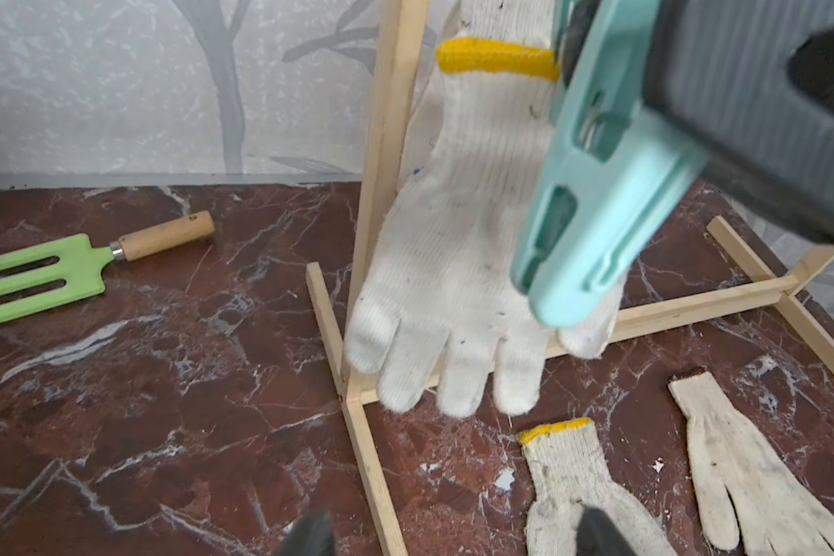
- Splitting the image down the middle, would the left piece hold more or less of the teal clip at [601, 224] than the right piece?
= less
- Suppose a camera move to centre the teal clip at [601, 224] is too large. Which side of centre will the teal clip at [601, 224] end up on, left or right?
= left
